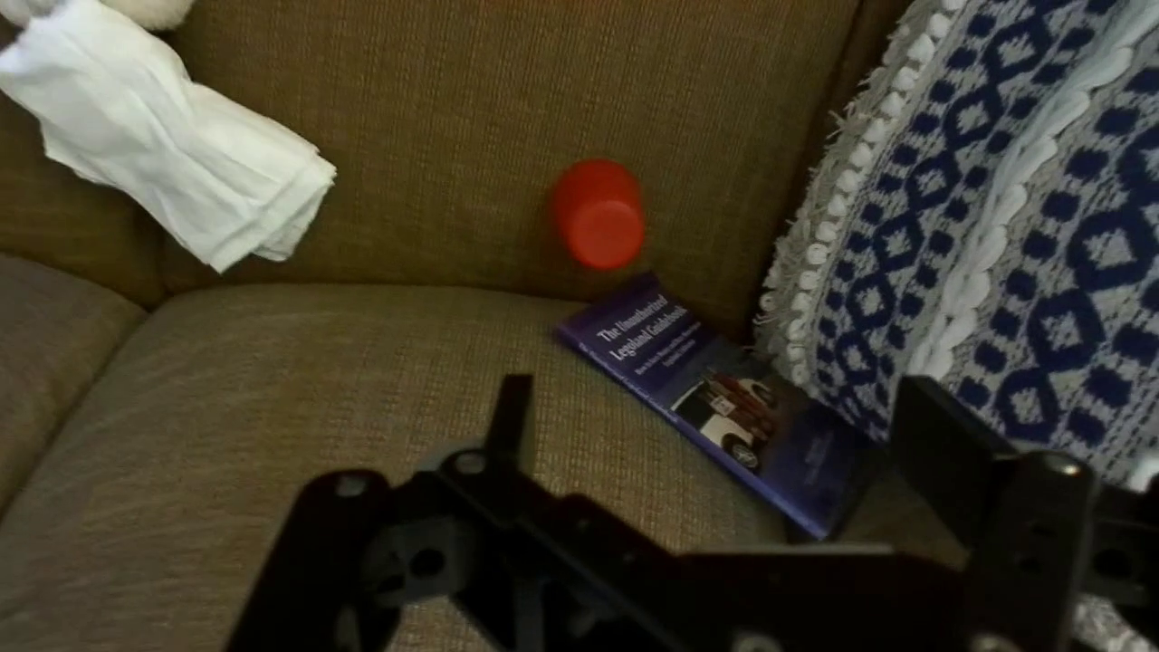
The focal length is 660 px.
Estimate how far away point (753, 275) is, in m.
0.596
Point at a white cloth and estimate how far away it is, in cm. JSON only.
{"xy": [219, 170], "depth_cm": 47.6}
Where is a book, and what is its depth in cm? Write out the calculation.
Pixel: (779, 440)
Edges: (601, 301), (856, 499)
Size in pixels = √((856 - 601)² + (499 - 301)²) = 323 px
Real size ≈ 23.7 cm
Depth = focal length × real size / size in pixels = 660 × 23.7 / 323 = 48.4 cm
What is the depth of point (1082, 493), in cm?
10.7
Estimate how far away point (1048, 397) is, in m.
0.324
